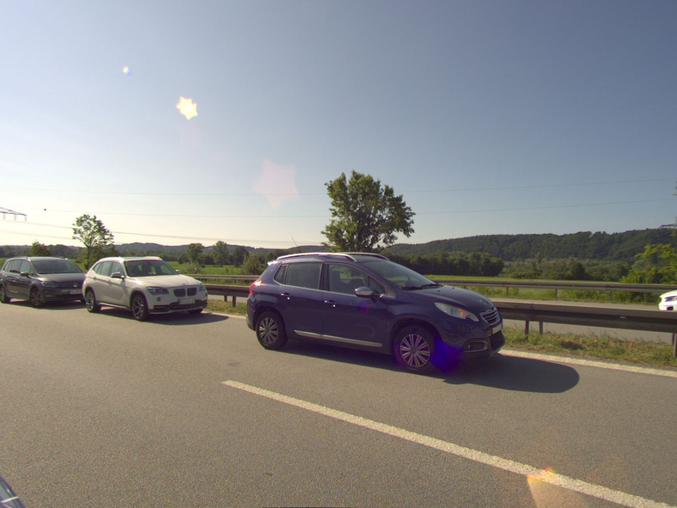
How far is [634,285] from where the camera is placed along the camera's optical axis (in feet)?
56.9

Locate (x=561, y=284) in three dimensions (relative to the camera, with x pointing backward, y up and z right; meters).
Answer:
(-18.91, -1.28, 9.58)

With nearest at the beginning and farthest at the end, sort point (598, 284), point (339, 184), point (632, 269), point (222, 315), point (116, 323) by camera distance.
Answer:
point (116, 323), point (222, 315), point (598, 284), point (632, 269), point (339, 184)

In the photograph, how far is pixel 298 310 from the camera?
6.44 m

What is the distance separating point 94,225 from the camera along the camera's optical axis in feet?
203

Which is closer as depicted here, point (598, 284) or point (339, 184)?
point (598, 284)

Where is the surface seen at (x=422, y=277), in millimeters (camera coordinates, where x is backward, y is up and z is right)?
(-6743, -362, 1315)

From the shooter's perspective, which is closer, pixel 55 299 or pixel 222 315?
pixel 222 315

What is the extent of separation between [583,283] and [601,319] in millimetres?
13325

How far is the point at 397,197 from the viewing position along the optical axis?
3062 cm

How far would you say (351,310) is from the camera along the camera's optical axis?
592 cm

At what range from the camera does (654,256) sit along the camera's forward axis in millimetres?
20746

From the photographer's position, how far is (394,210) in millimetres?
30766

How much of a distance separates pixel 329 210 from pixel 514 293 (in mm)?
14325

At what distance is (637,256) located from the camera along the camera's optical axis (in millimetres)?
20791

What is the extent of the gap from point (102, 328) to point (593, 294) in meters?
21.0

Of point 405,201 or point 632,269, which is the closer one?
point 632,269

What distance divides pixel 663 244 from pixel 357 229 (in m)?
16.7

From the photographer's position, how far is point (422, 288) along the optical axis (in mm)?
5802

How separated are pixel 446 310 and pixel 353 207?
27.7 metres

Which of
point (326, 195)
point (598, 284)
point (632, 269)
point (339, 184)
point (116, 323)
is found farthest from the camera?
point (326, 195)

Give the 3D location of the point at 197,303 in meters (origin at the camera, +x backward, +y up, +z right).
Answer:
(-10.36, -1.21, -3.52)

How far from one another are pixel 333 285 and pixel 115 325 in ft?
20.2
